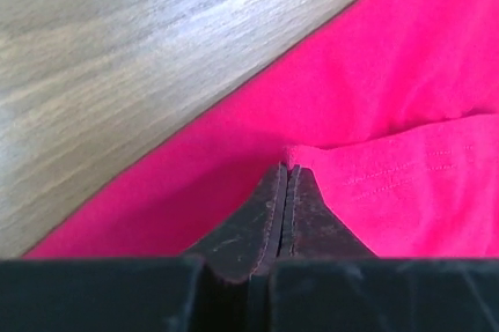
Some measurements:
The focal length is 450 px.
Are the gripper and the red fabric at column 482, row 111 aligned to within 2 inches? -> nope
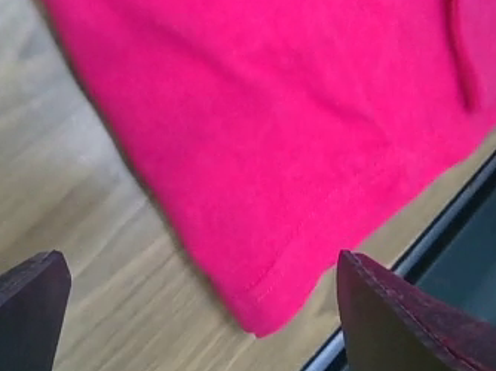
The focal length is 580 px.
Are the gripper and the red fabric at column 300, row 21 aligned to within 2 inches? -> yep
